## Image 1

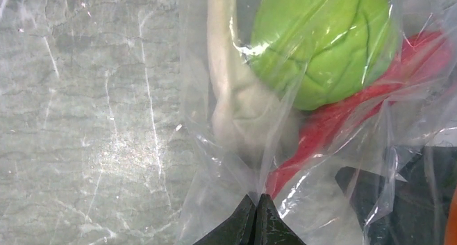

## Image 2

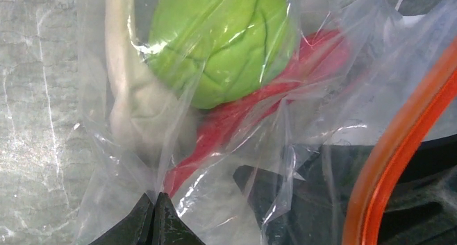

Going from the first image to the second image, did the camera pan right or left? right
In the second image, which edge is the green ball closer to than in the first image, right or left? left
